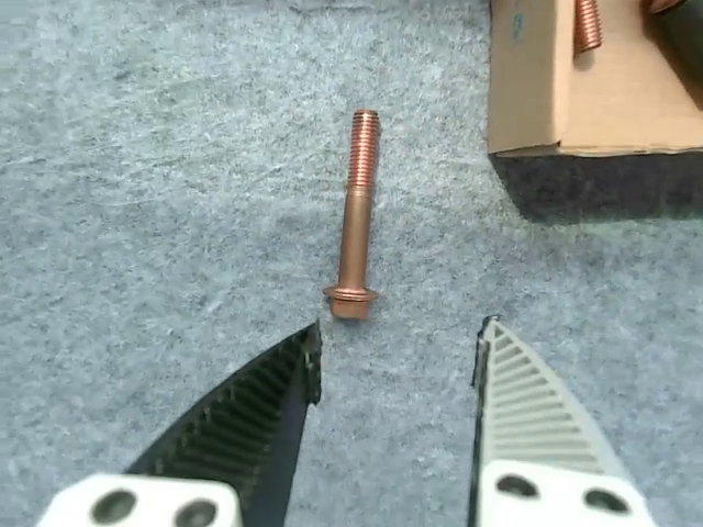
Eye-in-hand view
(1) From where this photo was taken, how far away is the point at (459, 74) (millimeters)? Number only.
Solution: 181
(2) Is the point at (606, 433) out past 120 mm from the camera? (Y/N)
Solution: Y
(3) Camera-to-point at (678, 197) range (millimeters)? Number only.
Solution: 195
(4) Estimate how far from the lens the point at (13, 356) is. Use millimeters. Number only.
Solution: 187
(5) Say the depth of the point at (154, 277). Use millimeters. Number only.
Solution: 186
